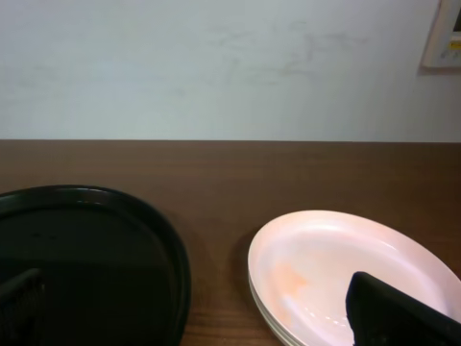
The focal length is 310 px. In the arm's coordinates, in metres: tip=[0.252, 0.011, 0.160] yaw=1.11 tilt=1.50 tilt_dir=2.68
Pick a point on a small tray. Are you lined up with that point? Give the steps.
Small tray: pixel (82, 232)
Going straight down, the gripper lands: below the picture
Offset right in the picture ≈ -0.149 m
Offset up in the picture ≈ 0.234 m
Picture right, in the arm's axes = (cos(yaw), sin(yaw)) = (cos(1.11), sin(1.11)) = (0.445, 0.896)
Picture up, in the arm's axes = (-sin(yaw), cos(yaw)) = (-0.896, 0.445)
Move = offset right × picture right + offset up × picture up = -0.149 × (0.445, 0.896) + 0.234 × (-0.896, 0.445) = (-0.276, -0.029) m
New position = tip + move = (0.252, 0.011) + (-0.276, -0.029) = (-0.024, -0.018) m
Length of the move = √((-0.276)² + (-0.029)²) = 0.278 m
Lined up (within 0.02 m)? 0.278 ≥ 0.02, so no
